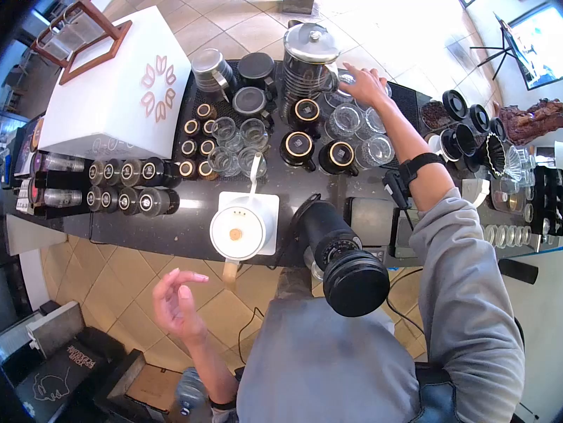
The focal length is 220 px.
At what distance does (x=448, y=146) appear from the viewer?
496 millimetres

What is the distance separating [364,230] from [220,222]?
1.313ft

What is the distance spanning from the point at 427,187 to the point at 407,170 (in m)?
0.045

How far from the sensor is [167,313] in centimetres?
22.9

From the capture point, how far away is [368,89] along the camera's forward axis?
0.380 metres

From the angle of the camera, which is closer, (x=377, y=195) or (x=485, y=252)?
(x=485, y=252)

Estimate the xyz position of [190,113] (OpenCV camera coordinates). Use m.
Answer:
(-0.264, -0.282, 0.542)

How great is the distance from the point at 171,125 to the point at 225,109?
6.10 inches

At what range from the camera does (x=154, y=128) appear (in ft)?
1.345

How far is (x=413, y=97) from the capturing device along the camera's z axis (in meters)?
0.567

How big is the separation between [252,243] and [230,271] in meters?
0.070

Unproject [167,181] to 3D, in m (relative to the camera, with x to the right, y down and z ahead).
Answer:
(-0.309, -0.080, 0.530)

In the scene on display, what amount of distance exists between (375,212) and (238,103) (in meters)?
0.459

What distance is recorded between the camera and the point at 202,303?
141.5 centimetres

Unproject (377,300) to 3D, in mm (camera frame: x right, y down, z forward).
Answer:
(123, 116, 246)

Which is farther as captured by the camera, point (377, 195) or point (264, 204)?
point (377, 195)

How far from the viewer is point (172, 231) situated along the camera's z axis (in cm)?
55.7

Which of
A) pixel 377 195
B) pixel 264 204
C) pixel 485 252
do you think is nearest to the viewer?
pixel 485 252

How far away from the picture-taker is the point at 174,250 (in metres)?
0.569

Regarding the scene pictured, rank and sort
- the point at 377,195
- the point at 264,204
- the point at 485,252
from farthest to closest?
the point at 377,195 → the point at 264,204 → the point at 485,252

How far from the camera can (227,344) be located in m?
1.506

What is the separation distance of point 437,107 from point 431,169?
1.658 feet
